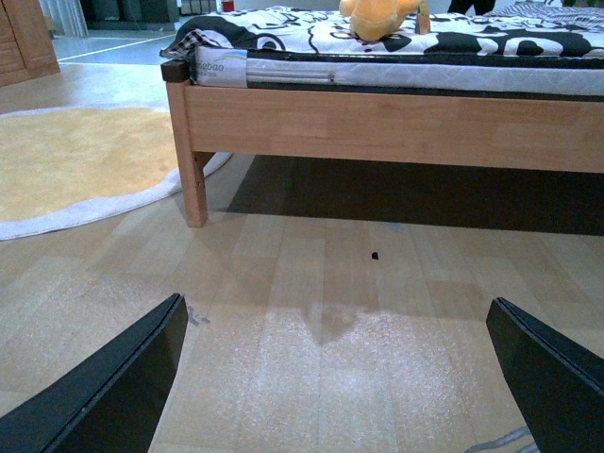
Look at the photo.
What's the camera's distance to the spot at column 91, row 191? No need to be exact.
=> It's 50 in away.
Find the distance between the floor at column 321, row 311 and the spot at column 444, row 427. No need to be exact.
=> The distance is about 13 in.
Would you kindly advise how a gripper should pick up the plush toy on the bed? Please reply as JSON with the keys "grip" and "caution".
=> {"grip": "close gently around the soft body", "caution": "avoid catching the bedding underneath"}
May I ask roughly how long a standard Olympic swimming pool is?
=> A standard Olympic swimming pool is 50 metres long.
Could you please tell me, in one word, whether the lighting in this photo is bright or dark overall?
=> Bright
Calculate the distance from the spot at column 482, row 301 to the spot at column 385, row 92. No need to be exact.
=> Roughly 21 in.
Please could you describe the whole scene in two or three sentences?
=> The photo shows a room seen from low down, with a wooden-framed bed across the top and a pale wood floor in front of it. The bed has black and white patterned bedding with an orange-yellow plush toy on it, and a yellowish rug with a pale border lies to the left. Two dark gripper jaws reach in from the lower corners, and a tiny black object sits on the floor.
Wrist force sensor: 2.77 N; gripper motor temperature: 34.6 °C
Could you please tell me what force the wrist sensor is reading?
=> 2.77 N
